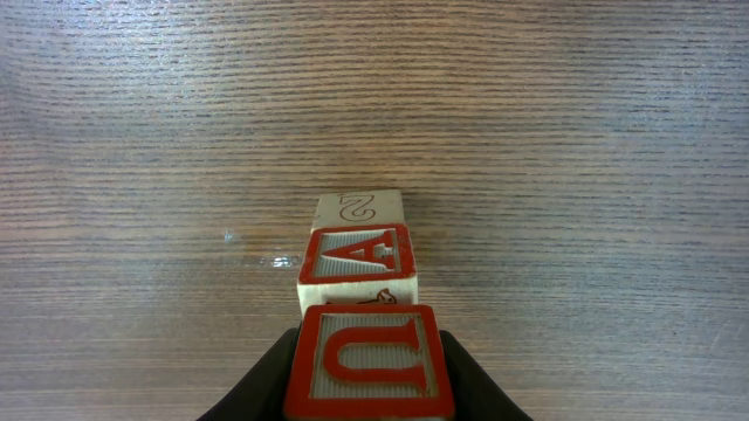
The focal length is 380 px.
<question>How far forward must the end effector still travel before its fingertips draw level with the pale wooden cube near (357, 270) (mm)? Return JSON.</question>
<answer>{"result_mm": 9}</answer>
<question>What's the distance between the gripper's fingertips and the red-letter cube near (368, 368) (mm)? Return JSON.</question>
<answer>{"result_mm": 21}</answer>
